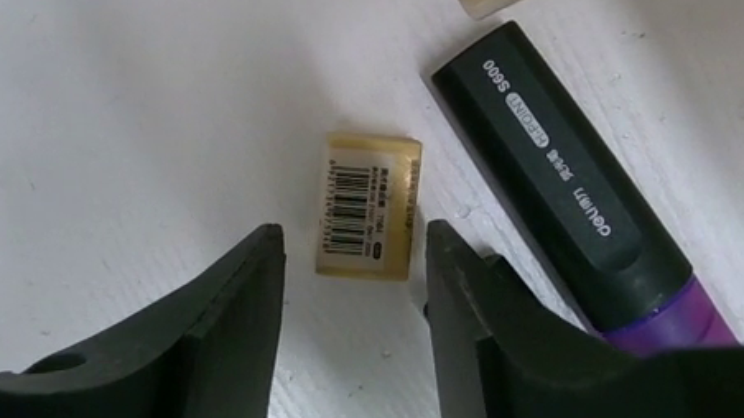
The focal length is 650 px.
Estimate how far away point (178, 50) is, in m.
0.154
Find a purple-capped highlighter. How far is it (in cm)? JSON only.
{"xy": [581, 213], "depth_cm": 14.6}
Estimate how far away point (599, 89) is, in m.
0.158
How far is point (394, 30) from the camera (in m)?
0.155
